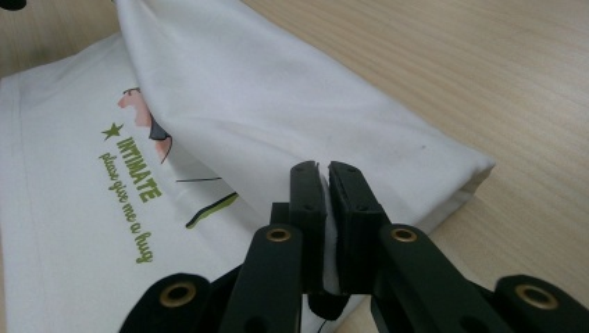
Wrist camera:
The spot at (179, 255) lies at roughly 15.4 centimetres from the camera.
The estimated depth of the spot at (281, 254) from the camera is 6.4 centimetres.
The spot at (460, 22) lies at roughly 23.4 centimetres from the camera.
